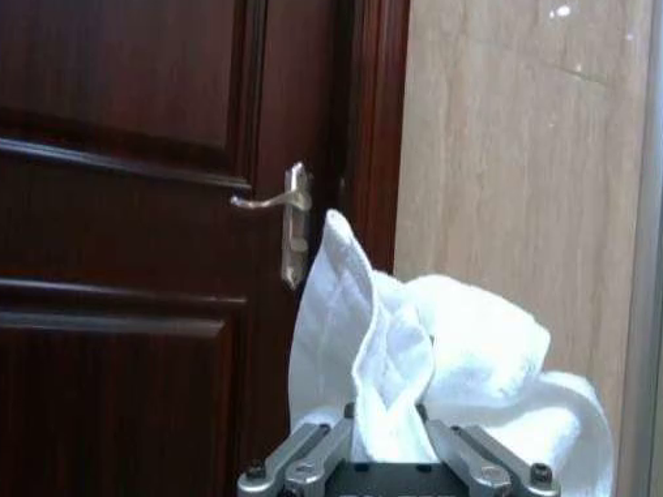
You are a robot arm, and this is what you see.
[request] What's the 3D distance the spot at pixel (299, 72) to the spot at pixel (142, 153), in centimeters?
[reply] 24.9
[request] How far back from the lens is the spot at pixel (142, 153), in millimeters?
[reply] 626
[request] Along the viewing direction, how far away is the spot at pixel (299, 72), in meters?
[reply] 0.684
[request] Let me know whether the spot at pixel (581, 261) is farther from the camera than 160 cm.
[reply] no
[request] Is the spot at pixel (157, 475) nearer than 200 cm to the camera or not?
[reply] yes
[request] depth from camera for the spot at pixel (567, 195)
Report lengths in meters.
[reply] 0.713
